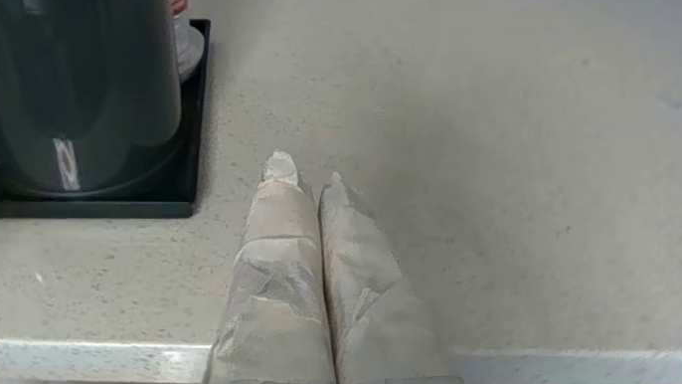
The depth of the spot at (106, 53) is 13.5 in.
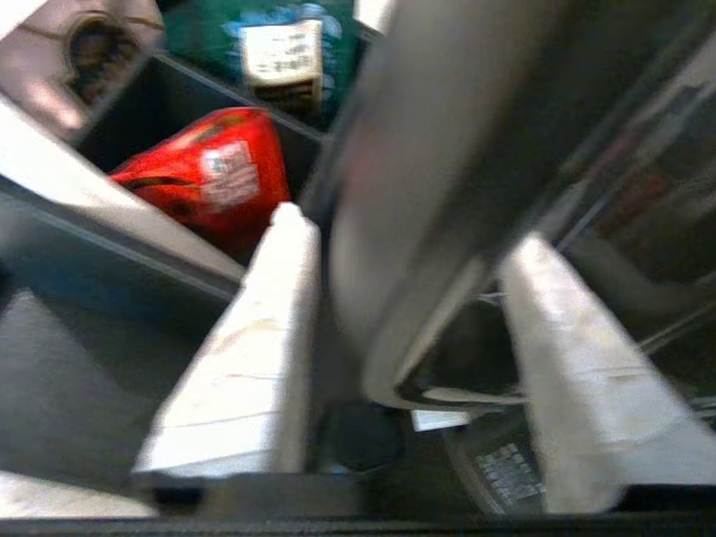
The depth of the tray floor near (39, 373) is 7.7 in.
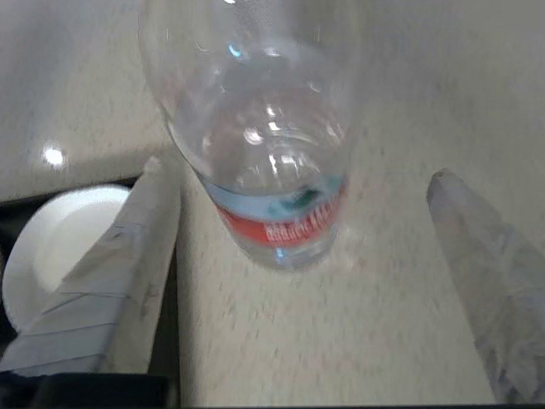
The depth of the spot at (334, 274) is 8.3 in.
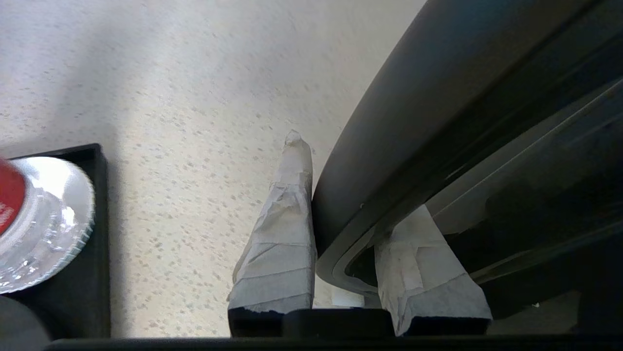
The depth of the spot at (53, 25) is 12.7 in.
